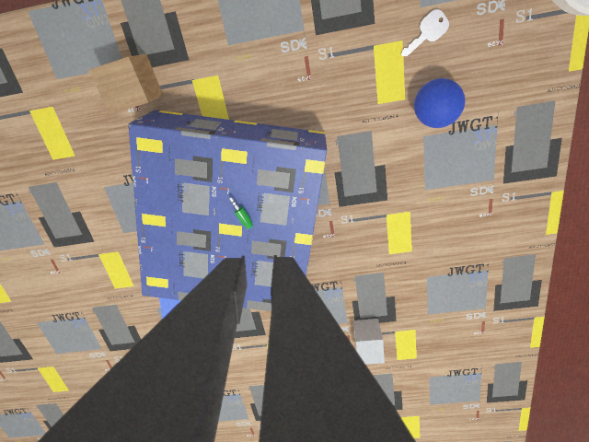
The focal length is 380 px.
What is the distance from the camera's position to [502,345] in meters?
0.495

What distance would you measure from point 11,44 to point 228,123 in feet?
0.699

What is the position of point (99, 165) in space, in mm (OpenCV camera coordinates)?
(-207, -59, 403)

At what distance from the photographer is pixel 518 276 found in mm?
445

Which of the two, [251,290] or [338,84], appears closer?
[338,84]

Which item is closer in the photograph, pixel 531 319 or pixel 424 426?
pixel 531 319

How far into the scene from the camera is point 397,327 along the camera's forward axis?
48.8cm

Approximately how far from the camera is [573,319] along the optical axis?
1.513 meters

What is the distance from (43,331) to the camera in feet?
1.698

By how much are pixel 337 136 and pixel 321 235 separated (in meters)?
0.114

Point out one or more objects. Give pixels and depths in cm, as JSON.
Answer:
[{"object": "plug", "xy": [241, 215], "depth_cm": 34.3}, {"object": "block", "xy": [126, 83], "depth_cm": 32.6}, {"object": "ball", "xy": [439, 103], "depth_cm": 32.0}, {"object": "box", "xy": [201, 209], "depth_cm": 35.3}, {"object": "key", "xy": [429, 29], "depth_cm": 32.9}]

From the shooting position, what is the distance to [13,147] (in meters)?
0.398

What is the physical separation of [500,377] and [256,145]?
465 mm

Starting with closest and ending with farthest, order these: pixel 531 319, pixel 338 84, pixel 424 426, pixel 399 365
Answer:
1. pixel 338 84
2. pixel 531 319
3. pixel 399 365
4. pixel 424 426

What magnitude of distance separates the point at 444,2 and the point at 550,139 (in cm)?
17.0

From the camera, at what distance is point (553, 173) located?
38.7cm

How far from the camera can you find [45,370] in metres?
0.553

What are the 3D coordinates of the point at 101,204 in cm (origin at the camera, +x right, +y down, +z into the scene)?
(-21.6, -1.8, 42.4)
